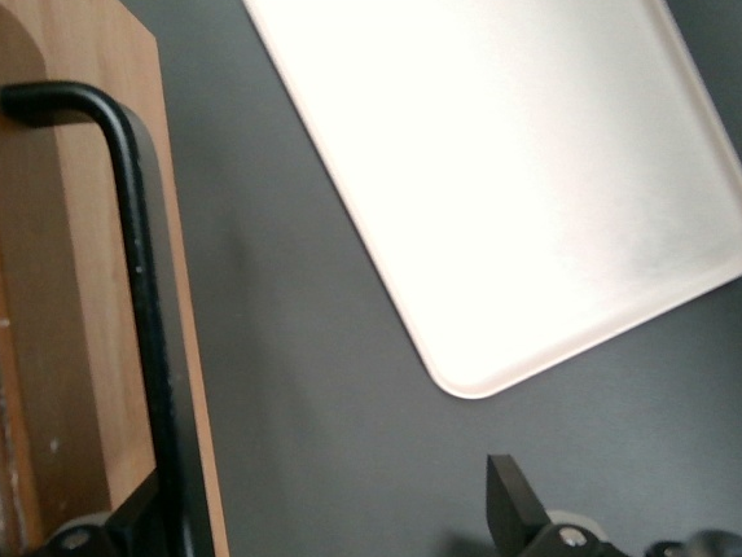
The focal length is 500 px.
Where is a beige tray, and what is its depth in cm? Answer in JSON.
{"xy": [501, 174], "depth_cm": 37.3}
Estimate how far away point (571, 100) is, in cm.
36.7
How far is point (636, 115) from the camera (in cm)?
36.6
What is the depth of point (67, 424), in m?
0.14
